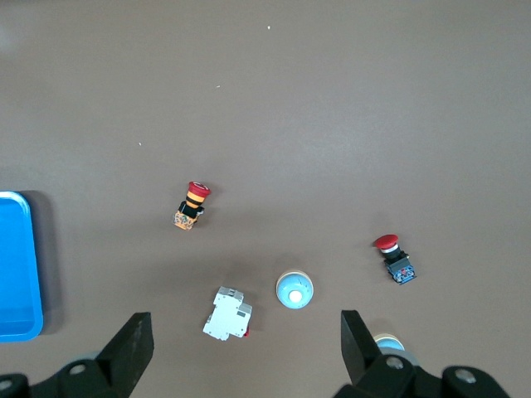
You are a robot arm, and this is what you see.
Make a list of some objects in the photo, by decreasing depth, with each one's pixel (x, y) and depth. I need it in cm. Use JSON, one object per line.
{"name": "blue plastic tray", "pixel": [21, 310], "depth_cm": 58.1}
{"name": "blue round toy", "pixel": [294, 288], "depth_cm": 53.0}

